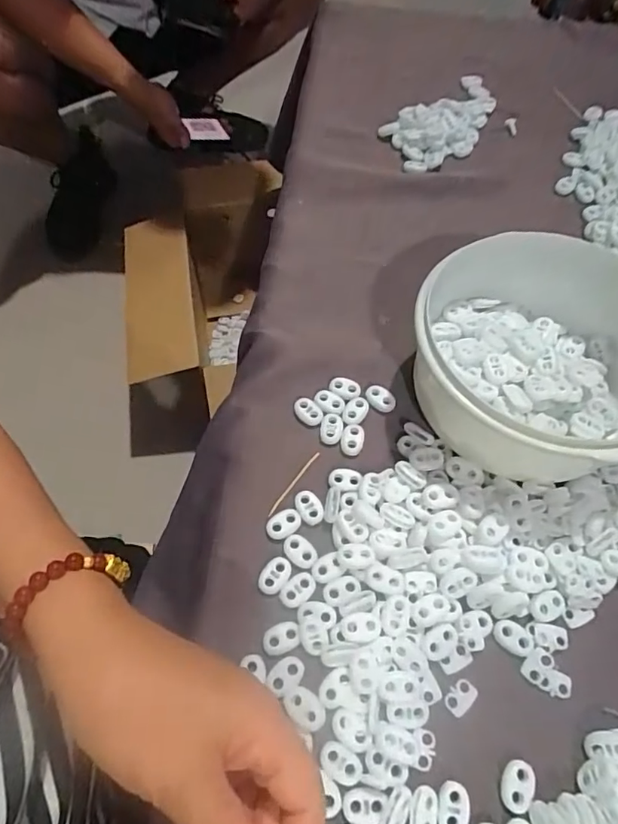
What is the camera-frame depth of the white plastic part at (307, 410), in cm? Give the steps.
Edge pixels: (296, 400), (320, 424)
Actual size across the line of sight ≈ 2.3 cm
Apparent size = √((320 - 296)² + (424 - 400)²) = 34 px
Focal length ≈ 510 px
Distance from the camera = focal length · actual size / apparent size = 510 · 2.3 / 34 = 34.5 cm
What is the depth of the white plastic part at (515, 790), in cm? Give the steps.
Edge pixels: (521, 760), (515, 814)
Actual size across the line of sight ≈ 2.7 cm
Apparent size = √((521 - 515)² + (814 - 760)²) = 54 px
Distance from the camera = focal length · actual size / apparent size = 510 · 2.7 / 54 = 25.5 cm
